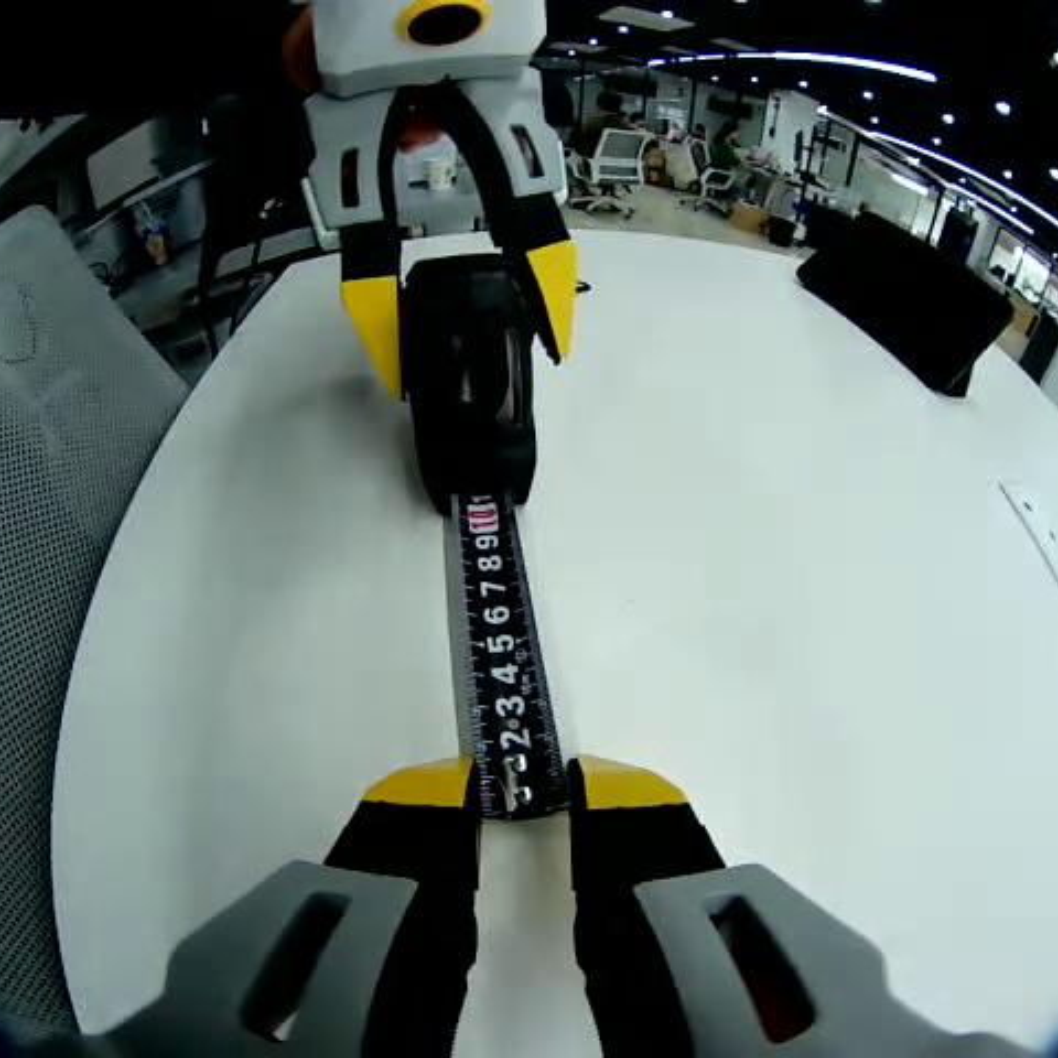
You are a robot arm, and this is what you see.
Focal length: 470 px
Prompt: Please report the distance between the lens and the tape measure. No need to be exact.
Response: 127 millimeters

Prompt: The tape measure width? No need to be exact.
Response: 22 millimeters

